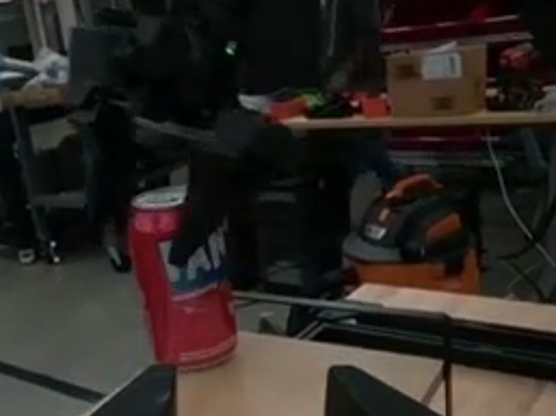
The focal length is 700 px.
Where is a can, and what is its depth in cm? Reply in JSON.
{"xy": [184, 293], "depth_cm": 47.4}
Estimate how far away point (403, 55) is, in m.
2.802
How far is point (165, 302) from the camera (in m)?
0.478
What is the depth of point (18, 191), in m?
4.120
